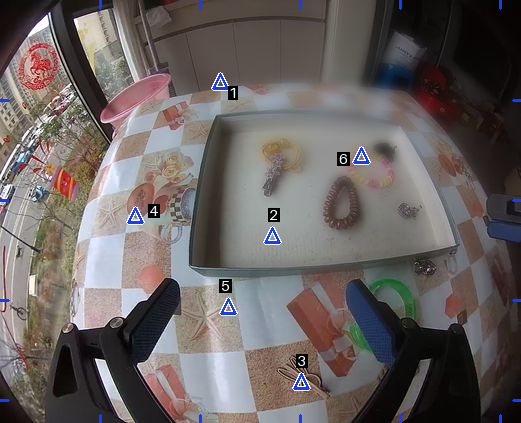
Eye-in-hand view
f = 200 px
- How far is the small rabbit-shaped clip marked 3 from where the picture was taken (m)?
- around 0.135 m
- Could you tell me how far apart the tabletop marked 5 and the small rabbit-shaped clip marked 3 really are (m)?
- around 0.099 m
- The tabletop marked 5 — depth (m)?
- around 0.171 m
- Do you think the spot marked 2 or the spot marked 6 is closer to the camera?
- the spot marked 2
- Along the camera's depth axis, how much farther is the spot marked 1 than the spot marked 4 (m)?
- around 0.911 m
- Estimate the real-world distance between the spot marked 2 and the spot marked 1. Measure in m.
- around 1.390 m
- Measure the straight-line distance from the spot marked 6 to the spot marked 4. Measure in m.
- around 0.300 m
